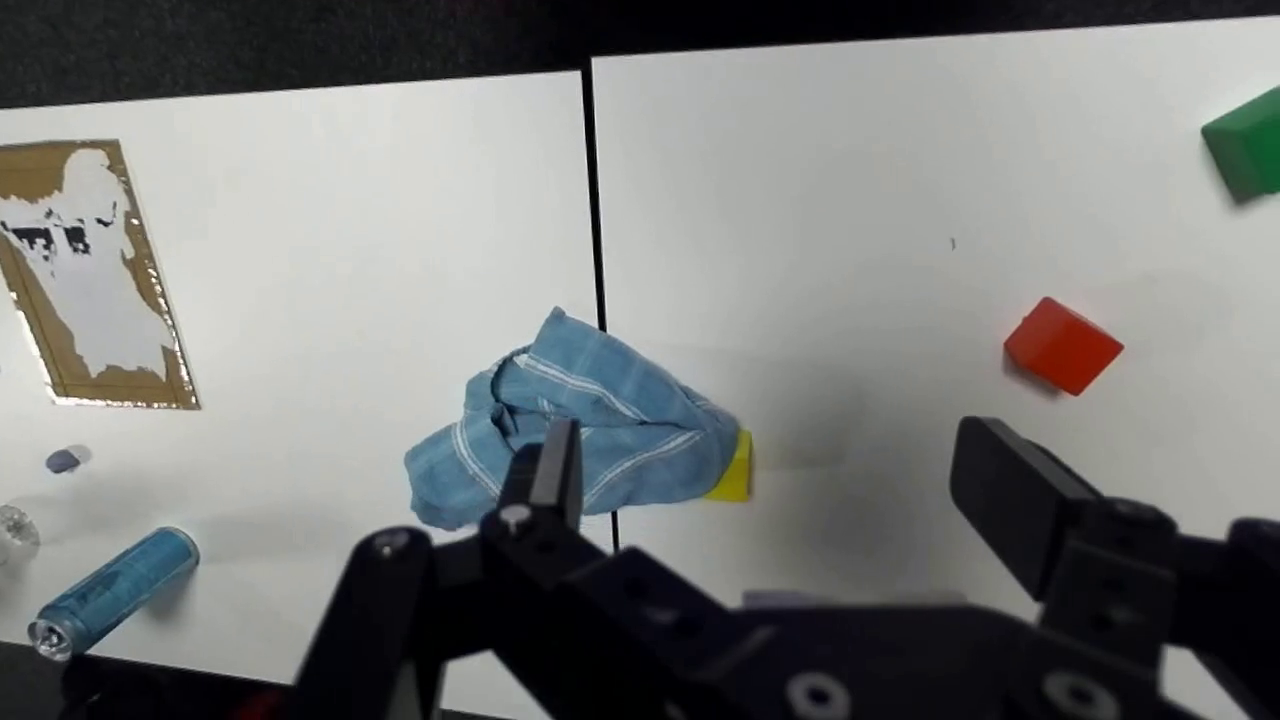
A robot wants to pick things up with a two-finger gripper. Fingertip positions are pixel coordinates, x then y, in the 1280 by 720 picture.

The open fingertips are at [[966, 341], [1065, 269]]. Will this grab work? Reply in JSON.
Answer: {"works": false, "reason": "misses"}

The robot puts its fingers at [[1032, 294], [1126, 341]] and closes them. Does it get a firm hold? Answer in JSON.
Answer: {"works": true}

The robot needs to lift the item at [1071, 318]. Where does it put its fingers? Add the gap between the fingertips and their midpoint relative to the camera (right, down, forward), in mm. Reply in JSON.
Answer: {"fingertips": [[1049, 393], [1087, 292]], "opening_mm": 85, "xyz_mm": [343, -11, 537]}

